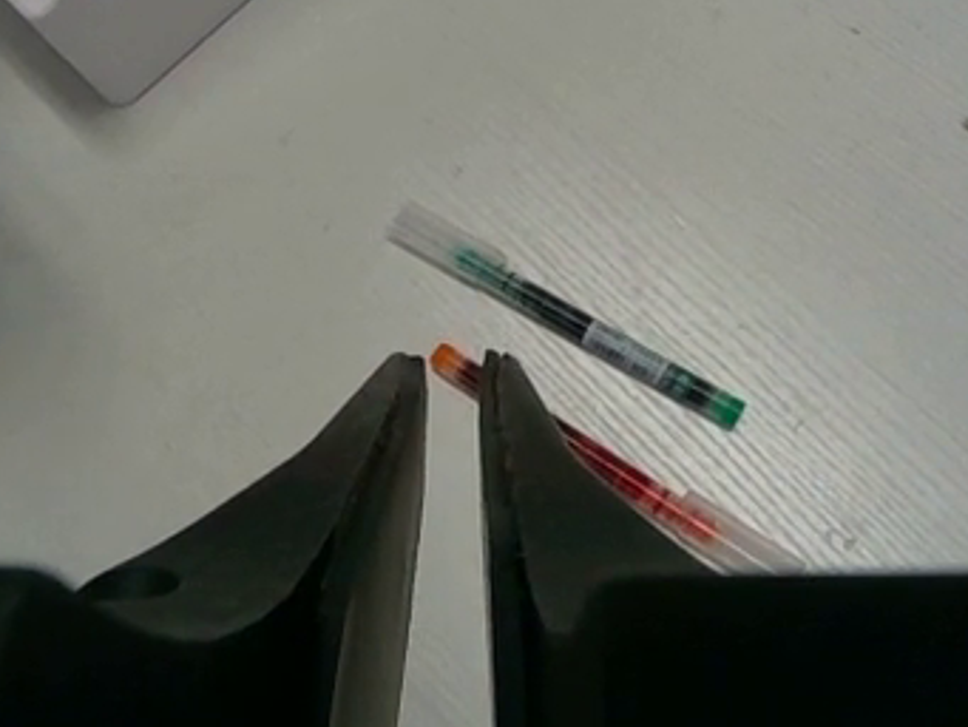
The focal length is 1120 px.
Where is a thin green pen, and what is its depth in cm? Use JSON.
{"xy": [438, 242], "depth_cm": 40.4}
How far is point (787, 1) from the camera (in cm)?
42.9
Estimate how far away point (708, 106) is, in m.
0.417
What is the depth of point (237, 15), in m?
0.454
